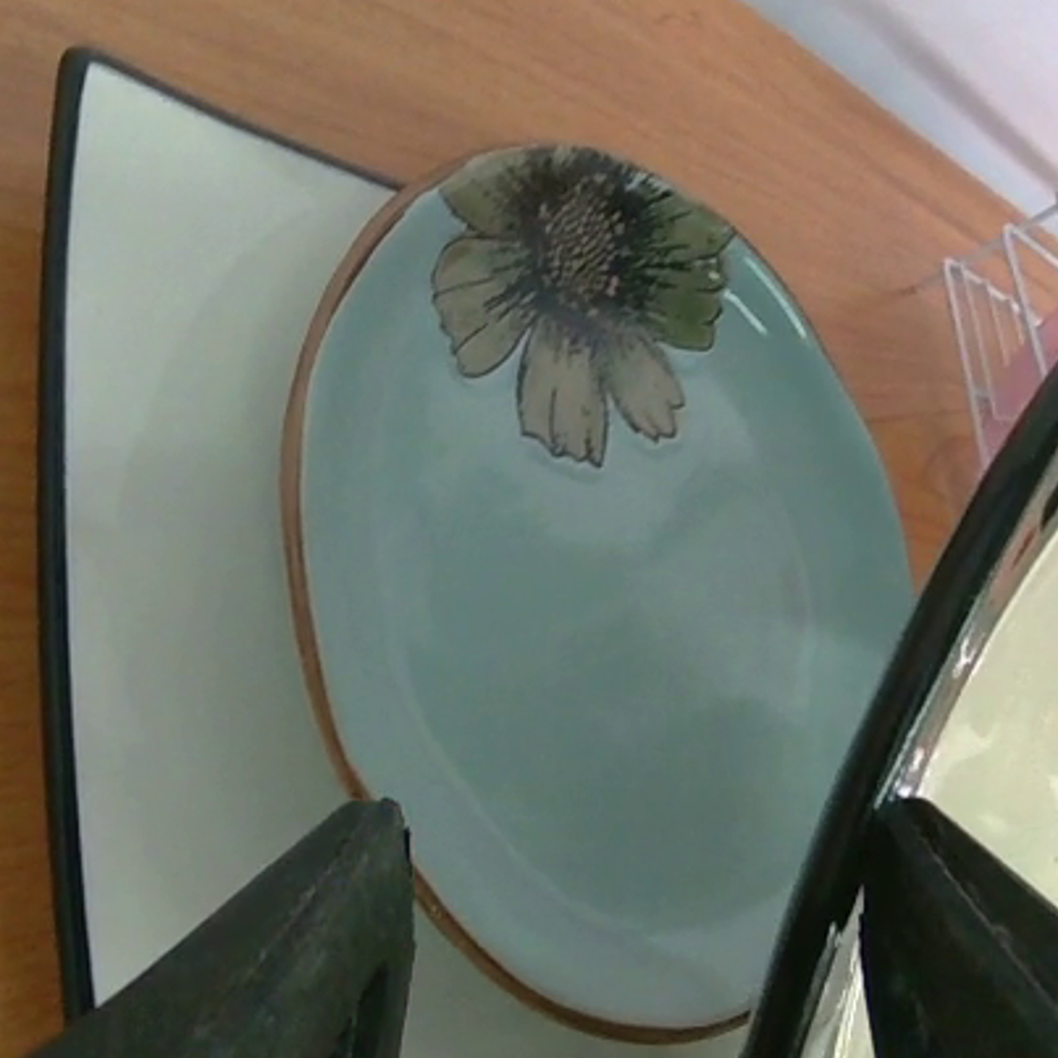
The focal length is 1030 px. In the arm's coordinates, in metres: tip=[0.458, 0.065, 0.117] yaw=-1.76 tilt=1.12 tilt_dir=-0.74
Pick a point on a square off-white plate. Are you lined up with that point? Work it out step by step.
Square off-white plate: at (200, 234)
Going straight down, the gripper lands at: (197, 902)
Offset right in the image ≈ -0.021 m
Offset up in the image ≈ 0.107 m
Image right, in the arm's axes = (cos(yaw), sin(yaw)) = (cos(-1.76), sin(-1.76)) = (-0.188, -0.982)
Image up, in the arm's axes = (-sin(yaw), cos(yaw)) = (0.982, -0.188)
Move = offset right × image right + offset up × image up = -0.021 × (-0.188, -0.982) + 0.107 × (0.982, -0.188) = (0.109, 0.001) m
Goal = tip + move = (0.458, 0.065) + (0.109, 0.001) = (0.567, 0.066) m
Length of the move = √(0.109² + 0.001²) = 0.109 m
Lined up (within 0.02 m)? 0.109 ≥ 0.02, so no
